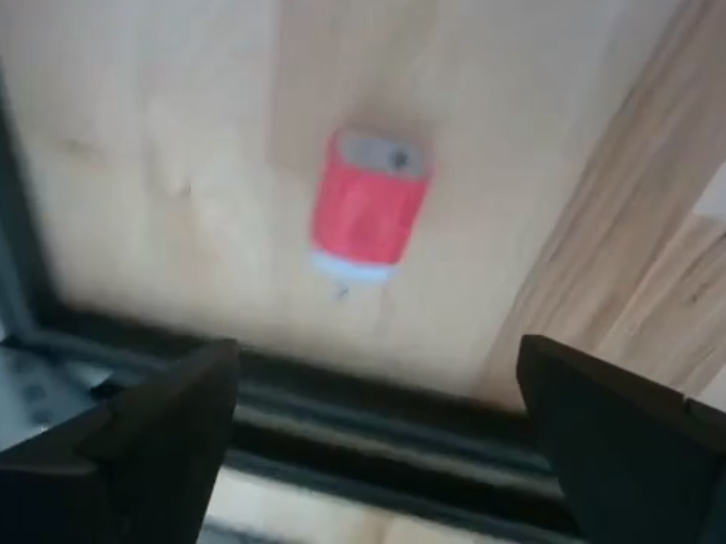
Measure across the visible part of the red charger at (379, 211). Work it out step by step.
Physical span: about 2.8 cm
Endpoints: (317, 198), (415, 219)
Span in the image = sqrt((415 - 317)^2 + (219 - 198)^2) = 100 px
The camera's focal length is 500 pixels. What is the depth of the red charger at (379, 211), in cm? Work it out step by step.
Depth = focal length * physical span / span in the image = 500 * 2.8 / 100 = 14.0 cm
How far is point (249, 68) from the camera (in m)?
0.147
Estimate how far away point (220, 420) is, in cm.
9.3
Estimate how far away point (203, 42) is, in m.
0.145
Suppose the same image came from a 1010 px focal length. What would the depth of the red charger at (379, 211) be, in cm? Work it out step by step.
Depth = focal length * physical span / span in the image = 1010 * 2.8 / 100 = 28.3 cm
